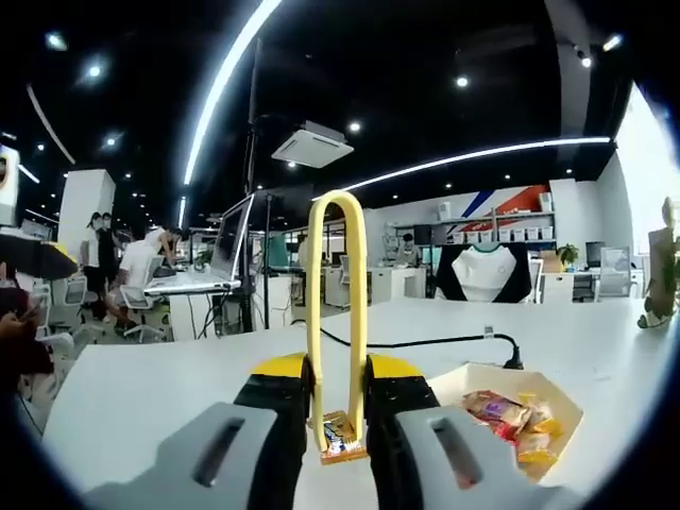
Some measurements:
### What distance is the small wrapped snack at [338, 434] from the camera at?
Roughly 0.10 m

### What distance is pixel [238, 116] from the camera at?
Roughly 2.39 m

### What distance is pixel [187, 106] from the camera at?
Roughly 1.95 m

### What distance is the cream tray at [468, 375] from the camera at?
Roughly 0.23 m

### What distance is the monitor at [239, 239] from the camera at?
Roughly 0.55 m

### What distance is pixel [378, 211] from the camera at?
Roughly 6.06 m

